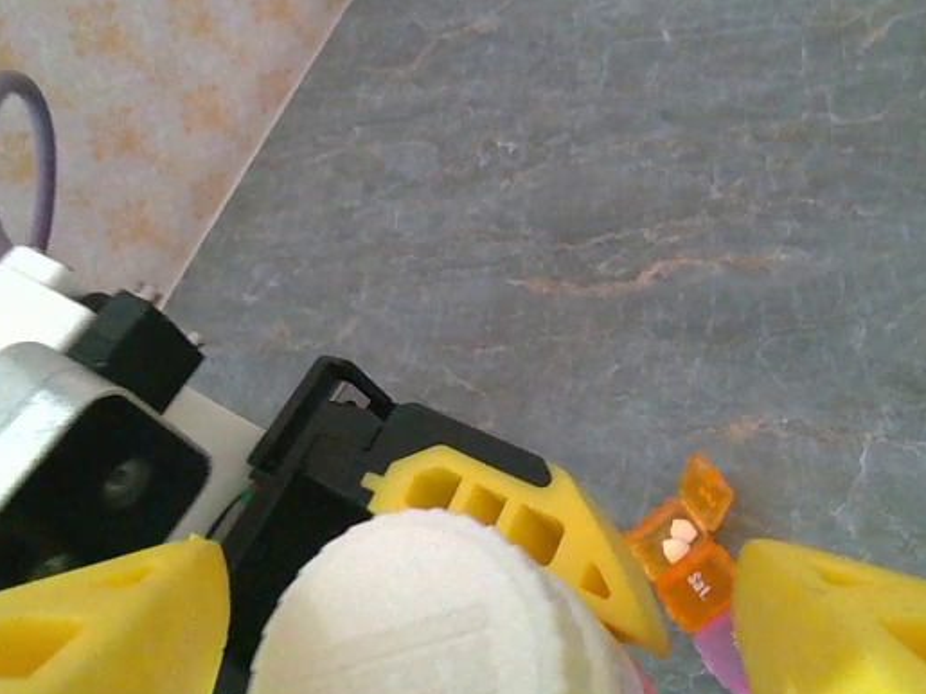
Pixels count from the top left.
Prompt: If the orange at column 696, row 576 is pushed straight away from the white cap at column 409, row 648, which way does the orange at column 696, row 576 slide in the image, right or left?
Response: right

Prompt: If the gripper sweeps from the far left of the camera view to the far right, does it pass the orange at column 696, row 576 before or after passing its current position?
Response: after

